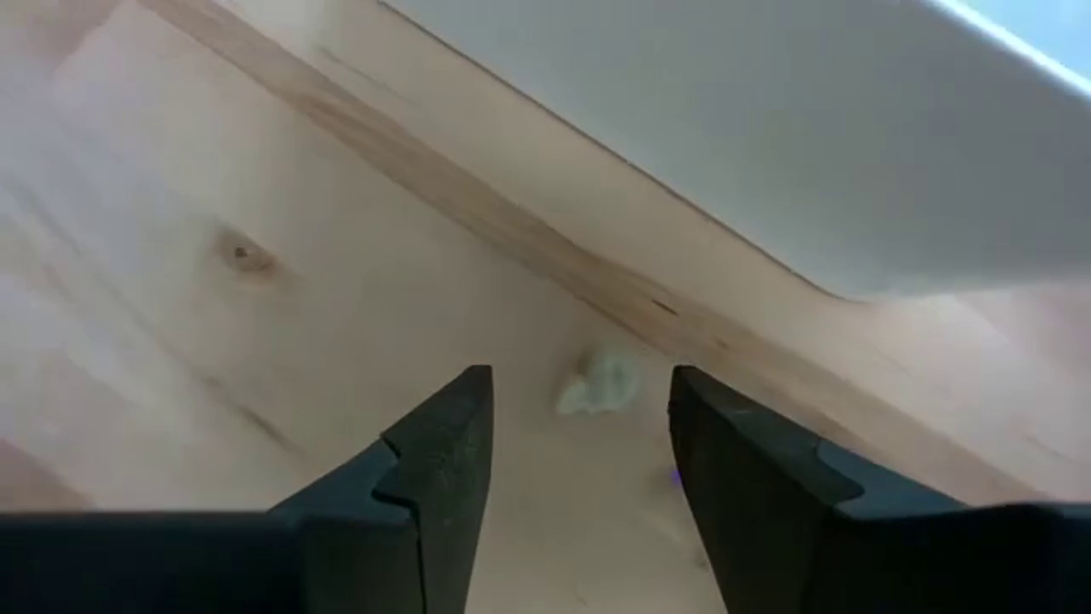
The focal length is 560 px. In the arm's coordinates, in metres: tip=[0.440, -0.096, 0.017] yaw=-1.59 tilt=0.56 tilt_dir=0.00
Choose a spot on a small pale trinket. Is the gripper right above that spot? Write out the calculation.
Small pale trinket: pixel (597, 384)
Going straight down, the gripper lands at: (588, 401)
Error right in the image ~ 0.003 m
Error up in the image ~ 0.004 m
Image right, in the arm's axes = (cos(yaw), sin(yaw)) = (cos(-1.59), sin(-1.59)) = (-0.019, -1.000)
Image up, in the arm's axes = (-sin(yaw), cos(yaw)) = (1.000, -0.019)
Move = error right * image right + error up * image up = 0.003 * (-0.019, -1.000) + 0.004 * (1.000, -0.019) = (0.004, -0.003) m
Goal = tip + move = (0.440, -0.096) + (0.004, -0.003) = (0.444, -0.099) m
Distance to move = sqrt(0.004**2 + (-0.003)**2) = 0.005 m
Lined up (within 0.02 m)? 0.005 < 0.02, so yes
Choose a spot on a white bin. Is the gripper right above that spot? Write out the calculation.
White bin: pixel (819, 137)
Going straight down, the gripper lands at: (588, 401)
Error right in the image ~ 0.034 m
Error up in the image ~ 0.040 m
Image right, in the arm's axes = (cos(yaw), sin(yaw)) = (cos(-1.59), sin(-1.59)) = (-0.019, -1.000)
Image up, in the arm's axes = (-sin(yaw), cos(yaw)) = (1.000, -0.019)
Move = error right * image right + error up * image up = 0.034 * (-0.019, -1.000) + 0.040 * (1.000, -0.019) = (0.039, -0.035) m
Goal = tip + move = (0.440, -0.096) + (0.039, -0.035) = (0.479, -0.131) m
Distance to move = sqrt(0.039**2 + (-0.035)**2) = 0.052 m
Lined up (within 0.02 m)? 0.052 >= 0.02, so no
